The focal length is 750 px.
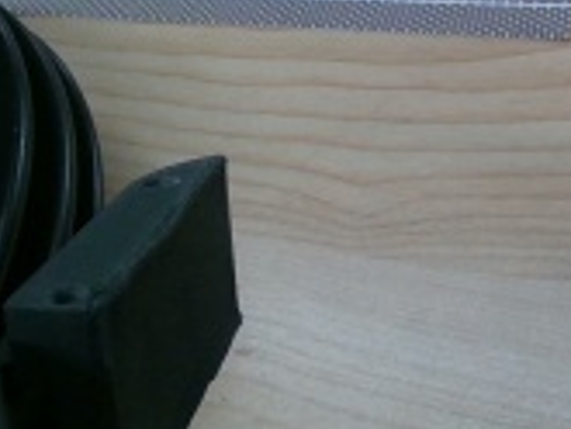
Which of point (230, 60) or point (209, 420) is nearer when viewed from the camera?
point (209, 420)

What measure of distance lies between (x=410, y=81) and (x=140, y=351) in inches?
5.24

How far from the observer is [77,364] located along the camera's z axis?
7.2cm

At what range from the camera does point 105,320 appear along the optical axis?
0.071 m

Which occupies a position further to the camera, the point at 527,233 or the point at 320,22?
the point at 320,22

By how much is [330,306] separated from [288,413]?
2.4cm

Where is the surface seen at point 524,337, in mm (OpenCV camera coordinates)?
(48, 25, 148)

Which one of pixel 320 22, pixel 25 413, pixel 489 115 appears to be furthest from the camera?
pixel 320 22

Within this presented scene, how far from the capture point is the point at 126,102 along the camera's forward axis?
0.721 feet

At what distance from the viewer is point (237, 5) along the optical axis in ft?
0.751

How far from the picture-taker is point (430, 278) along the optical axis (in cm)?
16.1

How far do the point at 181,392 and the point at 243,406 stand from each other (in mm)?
75

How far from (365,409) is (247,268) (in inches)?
1.75

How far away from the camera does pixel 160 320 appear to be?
81 mm

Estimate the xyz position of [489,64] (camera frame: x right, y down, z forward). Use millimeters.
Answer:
(53, -39, 188)

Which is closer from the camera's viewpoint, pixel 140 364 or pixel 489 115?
pixel 140 364

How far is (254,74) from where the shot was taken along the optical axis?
211 millimetres

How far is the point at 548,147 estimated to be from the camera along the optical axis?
0.169 m

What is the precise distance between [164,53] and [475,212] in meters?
0.108

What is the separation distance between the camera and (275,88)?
20.6 centimetres

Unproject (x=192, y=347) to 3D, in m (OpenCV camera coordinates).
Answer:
(-0.010, 0.015, 0.089)

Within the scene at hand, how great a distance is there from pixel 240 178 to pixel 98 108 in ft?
0.176

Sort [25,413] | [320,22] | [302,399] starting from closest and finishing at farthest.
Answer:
[25,413] < [302,399] < [320,22]
